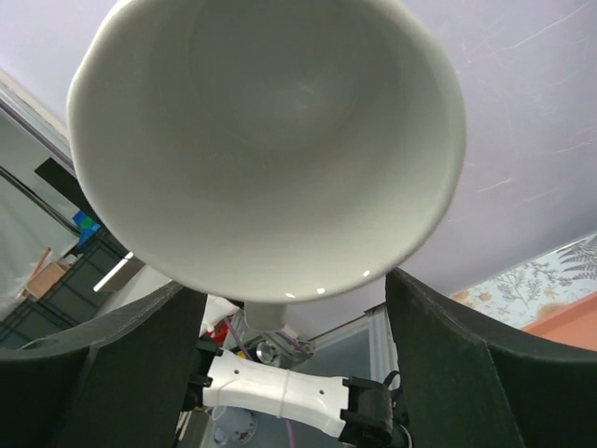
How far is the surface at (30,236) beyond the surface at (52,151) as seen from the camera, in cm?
Just about 179.1 centimeters.
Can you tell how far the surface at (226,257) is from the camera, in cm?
11.3 centimeters or so.
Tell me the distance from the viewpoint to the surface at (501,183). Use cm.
Estimated at 62.0 centimeters.
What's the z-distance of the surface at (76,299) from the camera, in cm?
Roughly 219.4 centimeters from the viewpoint.
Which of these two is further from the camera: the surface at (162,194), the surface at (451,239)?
The surface at (451,239), by depth.
